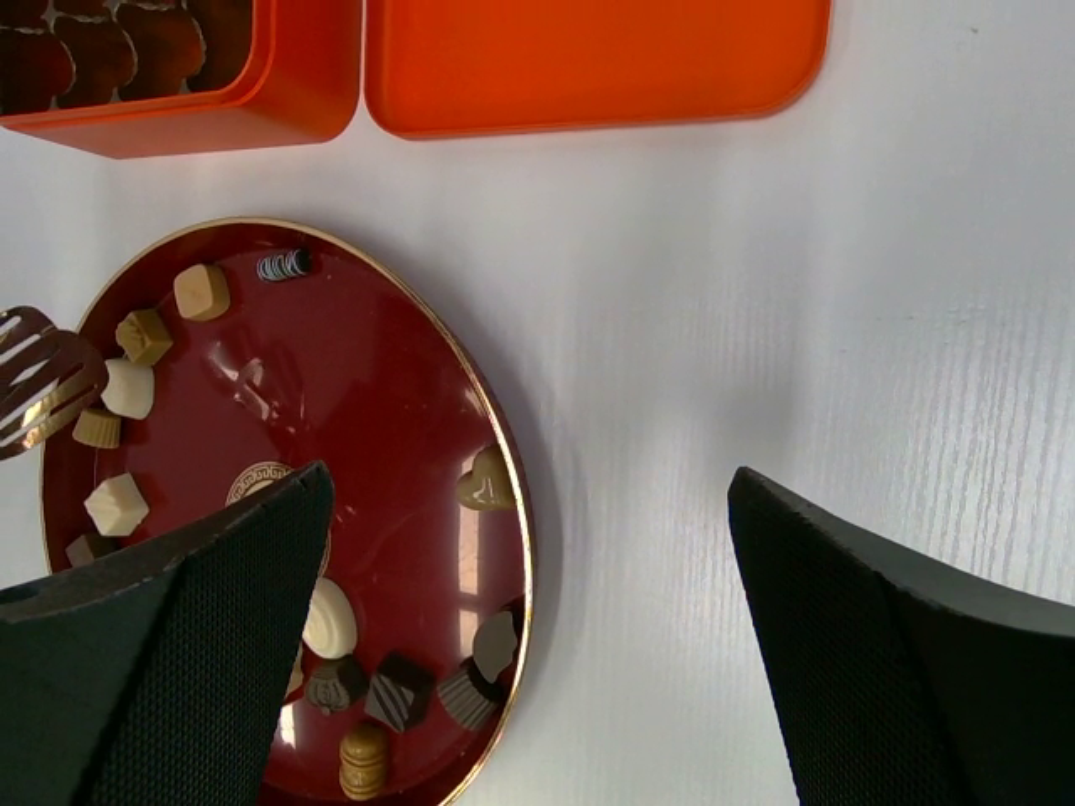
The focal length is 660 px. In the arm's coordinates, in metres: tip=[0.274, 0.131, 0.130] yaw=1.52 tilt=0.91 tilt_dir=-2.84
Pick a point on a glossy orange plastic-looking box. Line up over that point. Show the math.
Glossy orange plastic-looking box: pixel (293, 96)
Where the gripper would land: (654, 439)
Offset right in the image ≈ -0.143 m
Offset up in the image ≈ 0.139 m
Image right, in the arm's axes = (cos(yaw), sin(yaw)) = (cos(1.52), sin(1.52)) = (0.051, 0.999)
Image up, in the arm's axes = (-sin(yaw), cos(yaw)) = (-0.999, 0.051)
Move = offset right · image right + offset up · image up = -0.143 · (0.051, 0.999) + 0.139 · (-0.999, 0.051) = (-0.146, -0.136) m
Goal = tip + move = (0.274, 0.131) + (-0.146, -0.136) = (0.128, -0.005) m
Distance to move = √((-0.146)² + (-0.136)²) = 0.200 m
Already lined up (within 0.02 m)? 0.200 ≥ 0.02, so no
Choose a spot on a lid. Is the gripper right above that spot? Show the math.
Lid: pixel (472, 66)
Where the gripper would land: (654, 439)
Offset right in the image ≈ -0.076 m
Offset up in the image ≈ 0.153 m
Image right, in the arm's axes = (cos(yaw), sin(yaw)) = (cos(1.52), sin(1.52)) = (0.051, 0.999)
Image up, in the arm's axes = (-sin(yaw), cos(yaw)) = (-0.999, 0.051)
Move = offset right · image right + offset up · image up = -0.076 · (0.051, 0.999) + 0.153 · (-0.999, 0.051) = (-0.157, -0.068) m
Goal = tip + move = (0.274, 0.131) + (-0.157, -0.068) = (0.117, 0.063) m
Distance to move = √((-0.157)² + (-0.068)²) = 0.171 m
Lined up (within 0.02 m)? 0.171 ≥ 0.02, so no
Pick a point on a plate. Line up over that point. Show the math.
Plate: pixel (330, 365)
Where the gripper would land: (654, 439)
Offset right in the image ≈ -0.154 m
Offset up in the image ≈ 0.028 m
Image right, in the arm's axes = (cos(yaw), sin(yaw)) = (cos(1.52), sin(1.52)) = (0.051, 0.999)
Image up, in the arm's axes = (-sin(yaw), cos(yaw)) = (-0.999, 0.051)
Move = offset right · image right + offset up · image up = -0.154 · (0.051, 0.999) + 0.028 · (-0.999, 0.051) = (-0.036, -0.152) m
Goal = tip + move = (0.274, 0.131) + (-0.036, -0.152) = (0.238, -0.021) m
Distance to move = √((-0.036)² + (-0.152)²) = 0.156 m
Already lined up (within 0.02 m)? 0.156 ≥ 0.02, so no
